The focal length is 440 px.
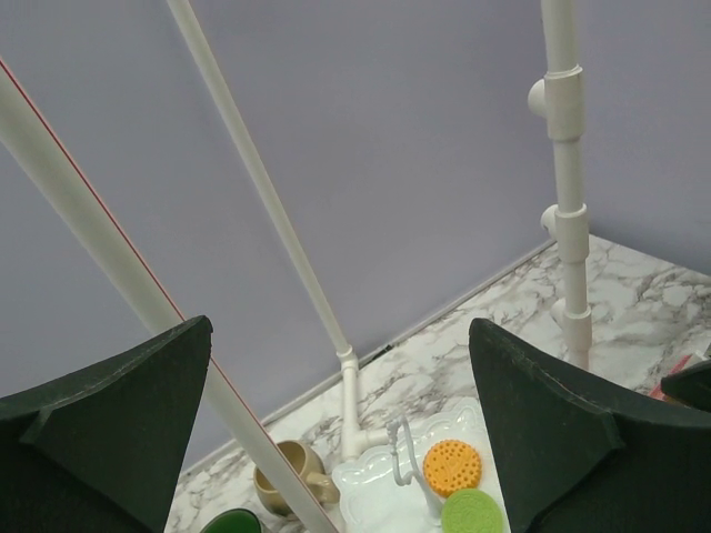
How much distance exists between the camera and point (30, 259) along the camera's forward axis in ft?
1.915

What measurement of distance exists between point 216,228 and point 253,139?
0.147 meters

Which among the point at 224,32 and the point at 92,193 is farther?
the point at 224,32

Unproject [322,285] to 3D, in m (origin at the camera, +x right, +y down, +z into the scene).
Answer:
(-0.066, 0.025, 0.789)

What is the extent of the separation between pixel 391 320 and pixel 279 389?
10.19 inches

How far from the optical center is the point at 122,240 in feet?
0.917

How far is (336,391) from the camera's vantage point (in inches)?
32.92

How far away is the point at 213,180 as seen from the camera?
2.113 feet

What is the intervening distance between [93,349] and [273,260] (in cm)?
30.6

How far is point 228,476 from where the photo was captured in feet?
2.487

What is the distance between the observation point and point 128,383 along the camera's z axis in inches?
3.74

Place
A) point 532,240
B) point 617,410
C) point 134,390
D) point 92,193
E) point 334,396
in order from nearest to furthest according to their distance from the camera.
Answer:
point 617,410, point 134,390, point 92,193, point 334,396, point 532,240

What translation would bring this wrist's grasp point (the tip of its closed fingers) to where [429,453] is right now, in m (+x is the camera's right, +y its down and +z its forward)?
(0.067, 0.137, 0.223)

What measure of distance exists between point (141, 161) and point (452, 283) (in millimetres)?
622

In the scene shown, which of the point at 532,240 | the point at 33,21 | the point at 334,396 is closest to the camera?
the point at 33,21

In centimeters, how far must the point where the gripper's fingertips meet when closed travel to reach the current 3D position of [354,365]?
71.6

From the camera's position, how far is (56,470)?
0.238 feet

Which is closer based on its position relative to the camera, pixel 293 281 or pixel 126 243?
pixel 126 243

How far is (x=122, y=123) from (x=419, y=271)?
1.849 ft

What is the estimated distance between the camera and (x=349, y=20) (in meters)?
0.640

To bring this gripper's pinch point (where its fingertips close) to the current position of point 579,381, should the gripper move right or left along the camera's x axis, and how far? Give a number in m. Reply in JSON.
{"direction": "right", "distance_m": 0.052}

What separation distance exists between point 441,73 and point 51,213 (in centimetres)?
62.9

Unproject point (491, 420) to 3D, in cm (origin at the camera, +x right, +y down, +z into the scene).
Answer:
(3.8, 4.3, 12.6)

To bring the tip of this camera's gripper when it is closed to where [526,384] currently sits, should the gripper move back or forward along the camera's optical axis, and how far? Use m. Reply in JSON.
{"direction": "back", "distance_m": 0.049}

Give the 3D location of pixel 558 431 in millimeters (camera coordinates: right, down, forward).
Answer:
(39, 31, 84)

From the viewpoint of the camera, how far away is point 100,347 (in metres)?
0.666

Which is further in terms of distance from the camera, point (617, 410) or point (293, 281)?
point (293, 281)
